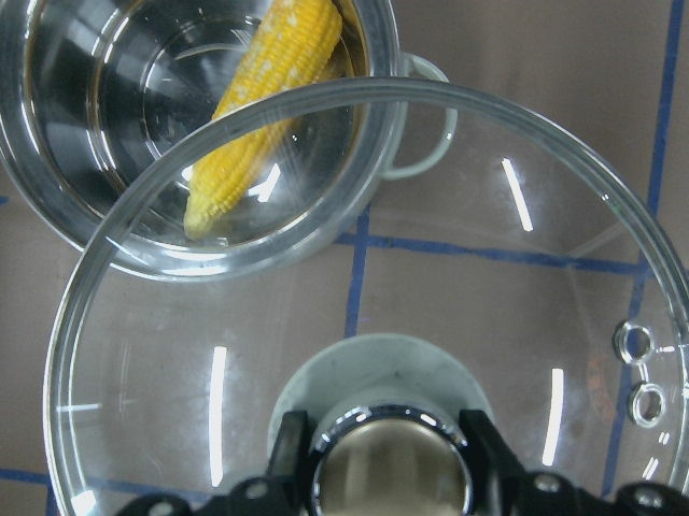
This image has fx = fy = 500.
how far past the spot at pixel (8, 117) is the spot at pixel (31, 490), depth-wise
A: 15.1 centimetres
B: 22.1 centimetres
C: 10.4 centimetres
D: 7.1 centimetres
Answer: A
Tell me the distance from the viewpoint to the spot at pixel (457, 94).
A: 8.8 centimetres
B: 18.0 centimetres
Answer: B
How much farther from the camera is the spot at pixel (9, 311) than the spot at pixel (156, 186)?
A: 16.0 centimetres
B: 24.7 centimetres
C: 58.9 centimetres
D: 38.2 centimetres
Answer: B
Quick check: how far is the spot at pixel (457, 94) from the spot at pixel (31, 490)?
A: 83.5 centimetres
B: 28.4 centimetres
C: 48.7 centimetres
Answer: C
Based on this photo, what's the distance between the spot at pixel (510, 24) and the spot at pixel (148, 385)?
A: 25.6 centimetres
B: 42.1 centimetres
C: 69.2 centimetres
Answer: B
